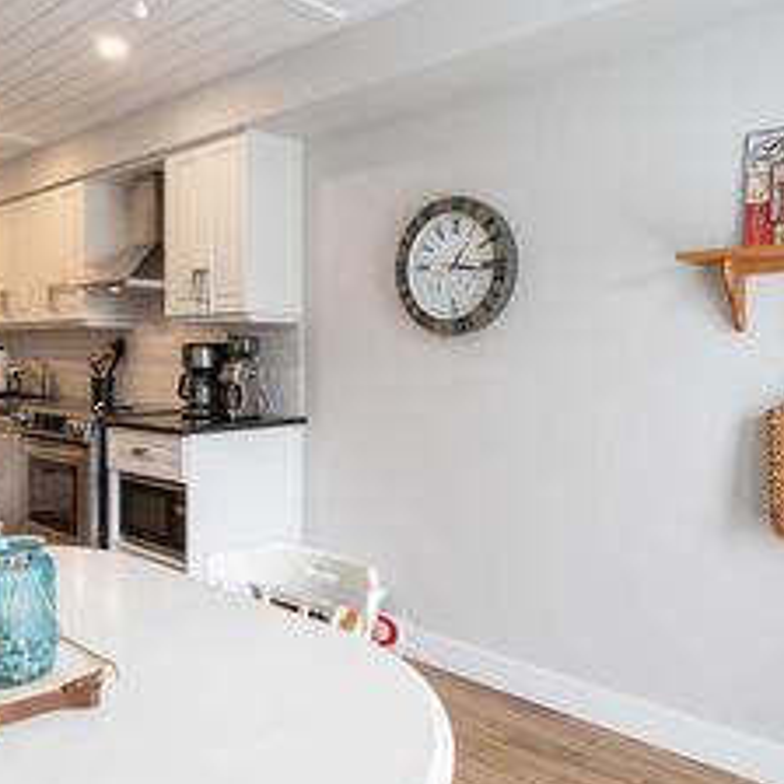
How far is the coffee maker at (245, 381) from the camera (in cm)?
368.8
